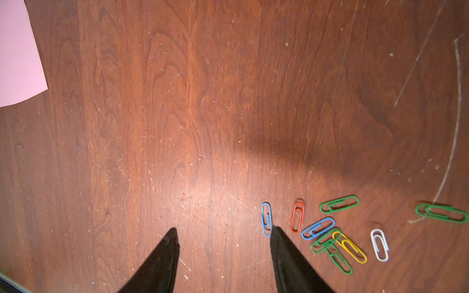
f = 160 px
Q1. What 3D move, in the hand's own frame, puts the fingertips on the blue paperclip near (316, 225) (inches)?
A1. 3.0in to the right, 1.3in down, 1.3in forward.

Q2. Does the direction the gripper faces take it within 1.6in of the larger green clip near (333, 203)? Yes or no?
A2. No.

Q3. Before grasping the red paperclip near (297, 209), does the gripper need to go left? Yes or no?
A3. No.

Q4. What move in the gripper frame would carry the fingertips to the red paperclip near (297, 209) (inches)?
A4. 2.4in to the right, 0.9in down, 1.6in forward.

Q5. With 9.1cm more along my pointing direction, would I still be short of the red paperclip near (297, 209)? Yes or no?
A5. No.

